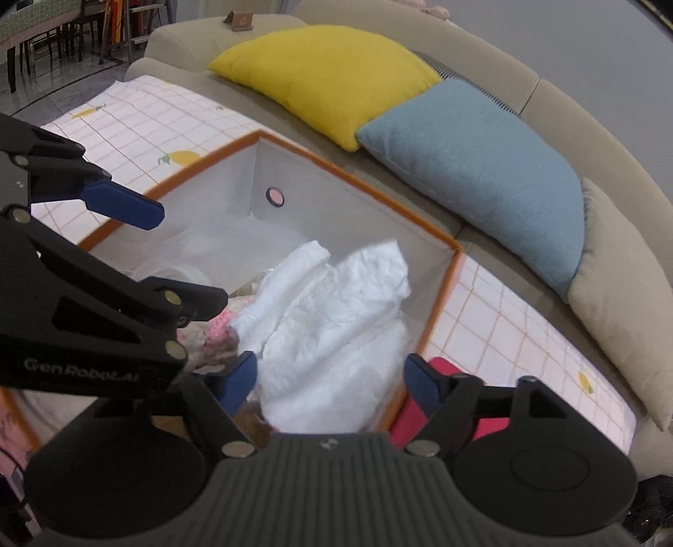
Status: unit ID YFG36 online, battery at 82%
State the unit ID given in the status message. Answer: YFG36
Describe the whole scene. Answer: A black gripper with blue fingertips is held over an open box with a white interior and orange-brown edges, which holds crumpled white material and some other items. The box sits on a white cloth with a grid pattern, in front of a beige sofa with yellow, blue and beige cushions. A table with a patterned cover and some chairs are visible in the background at the top left.
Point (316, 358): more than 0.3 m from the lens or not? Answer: no
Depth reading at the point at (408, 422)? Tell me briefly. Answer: About 0.148 m.
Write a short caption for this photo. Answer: Gripper over an open box by a sofa
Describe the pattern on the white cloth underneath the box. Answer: It has a grid of thin lines with scattered yellow fruit-like motifs.
